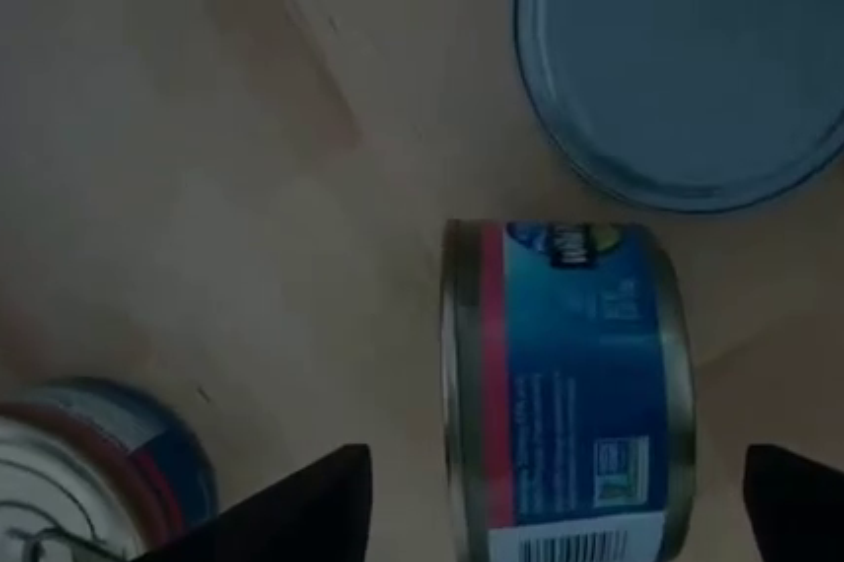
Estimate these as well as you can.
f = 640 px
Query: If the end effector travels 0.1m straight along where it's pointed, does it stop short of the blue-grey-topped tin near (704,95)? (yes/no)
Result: No
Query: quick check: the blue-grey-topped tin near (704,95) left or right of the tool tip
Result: Right
